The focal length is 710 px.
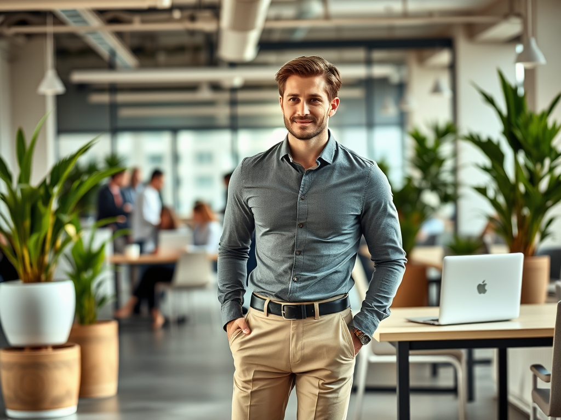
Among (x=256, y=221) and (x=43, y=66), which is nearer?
(x=256, y=221)

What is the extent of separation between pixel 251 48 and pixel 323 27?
4.05 meters

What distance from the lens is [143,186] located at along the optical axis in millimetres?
11141

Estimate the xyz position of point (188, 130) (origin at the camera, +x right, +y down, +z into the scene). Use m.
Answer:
(-1.60, -1.39, 12.41)

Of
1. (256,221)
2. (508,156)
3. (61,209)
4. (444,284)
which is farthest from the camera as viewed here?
(508,156)

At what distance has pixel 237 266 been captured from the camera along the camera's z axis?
2.35 metres

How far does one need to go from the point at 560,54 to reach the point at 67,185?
7741 mm

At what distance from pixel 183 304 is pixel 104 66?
4.99 meters

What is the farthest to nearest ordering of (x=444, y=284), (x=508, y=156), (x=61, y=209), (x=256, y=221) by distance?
(x=508, y=156), (x=61, y=209), (x=444, y=284), (x=256, y=221)

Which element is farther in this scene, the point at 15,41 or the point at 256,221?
the point at 15,41

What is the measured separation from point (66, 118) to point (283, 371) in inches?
424

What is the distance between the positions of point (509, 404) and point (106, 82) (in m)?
8.76

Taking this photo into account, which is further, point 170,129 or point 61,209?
point 170,129

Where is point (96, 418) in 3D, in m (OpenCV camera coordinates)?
(-1.11, 1.26, 4.29)

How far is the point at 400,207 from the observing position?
7.39m

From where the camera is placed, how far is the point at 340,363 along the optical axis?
7.02 feet

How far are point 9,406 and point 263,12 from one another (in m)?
3.93

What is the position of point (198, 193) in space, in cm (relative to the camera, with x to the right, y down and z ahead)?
(-145, -29, 1257)

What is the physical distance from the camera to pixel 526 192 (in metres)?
4.76

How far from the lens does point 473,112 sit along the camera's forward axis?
10.5 m

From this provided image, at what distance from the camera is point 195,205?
7.99 m

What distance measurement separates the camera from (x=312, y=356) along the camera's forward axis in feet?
7.00

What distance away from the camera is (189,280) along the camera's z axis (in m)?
7.40
